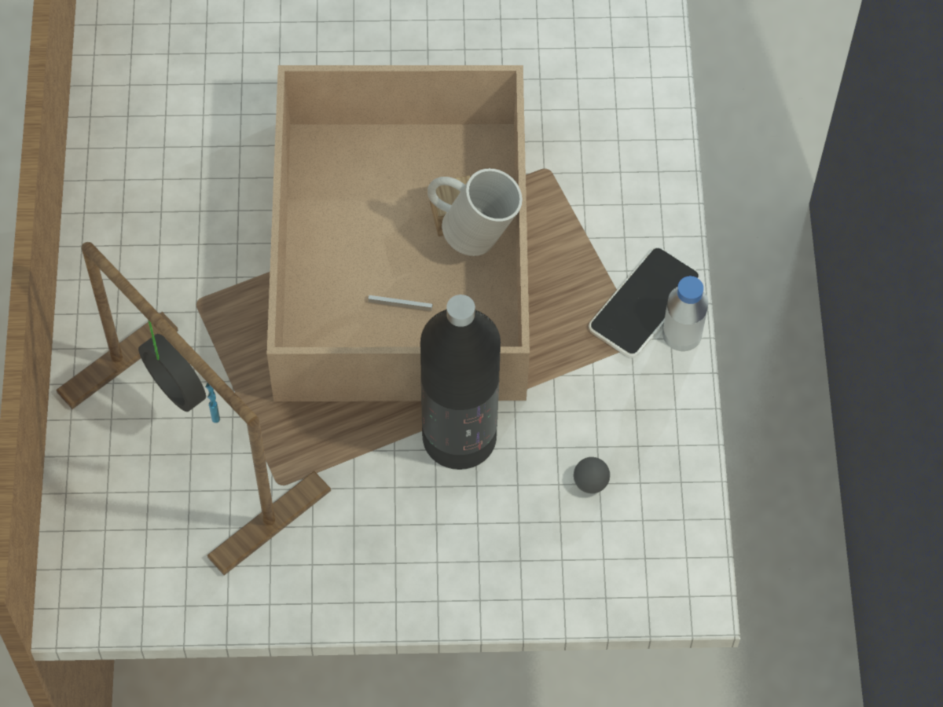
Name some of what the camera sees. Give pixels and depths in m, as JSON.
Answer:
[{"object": "ball", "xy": [592, 474], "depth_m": 2.669}, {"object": "phone", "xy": [640, 303], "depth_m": 2.814}]

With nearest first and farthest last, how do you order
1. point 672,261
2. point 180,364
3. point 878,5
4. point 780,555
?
point 180,364
point 672,261
point 878,5
point 780,555

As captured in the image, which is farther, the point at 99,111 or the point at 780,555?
the point at 780,555

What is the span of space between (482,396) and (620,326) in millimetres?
297

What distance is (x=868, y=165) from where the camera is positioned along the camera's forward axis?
3158 mm

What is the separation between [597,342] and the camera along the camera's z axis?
2797 millimetres

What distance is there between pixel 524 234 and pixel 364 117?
320 millimetres

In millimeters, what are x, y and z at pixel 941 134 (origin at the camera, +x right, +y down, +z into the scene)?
(549, -256, 2710)

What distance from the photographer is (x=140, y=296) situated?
8.222ft

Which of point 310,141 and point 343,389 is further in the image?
point 310,141

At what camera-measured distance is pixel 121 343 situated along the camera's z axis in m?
2.78

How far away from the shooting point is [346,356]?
2656 millimetres

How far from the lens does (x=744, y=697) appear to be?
3.27 metres

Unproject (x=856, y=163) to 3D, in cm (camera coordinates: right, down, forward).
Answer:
(53.9, -26.6, 324.4)

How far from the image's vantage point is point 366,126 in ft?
9.64

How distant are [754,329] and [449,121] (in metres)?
0.81

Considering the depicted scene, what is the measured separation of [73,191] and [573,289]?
2.084 ft

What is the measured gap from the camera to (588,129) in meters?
2.94
